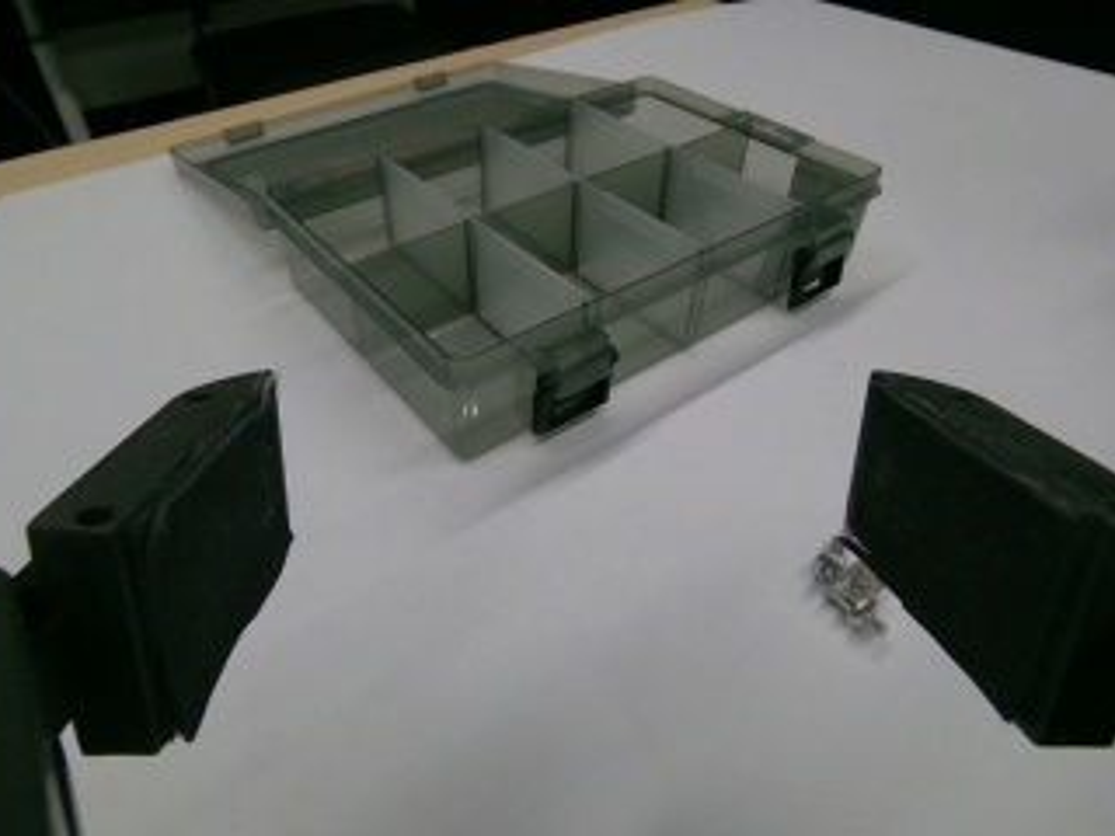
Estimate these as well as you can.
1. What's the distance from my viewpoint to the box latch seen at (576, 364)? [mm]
222 millimetres
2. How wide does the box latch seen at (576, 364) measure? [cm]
3.0 centimetres
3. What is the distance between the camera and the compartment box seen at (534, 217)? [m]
0.276 metres
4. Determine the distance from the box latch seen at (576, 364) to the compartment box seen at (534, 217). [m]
0.080 metres
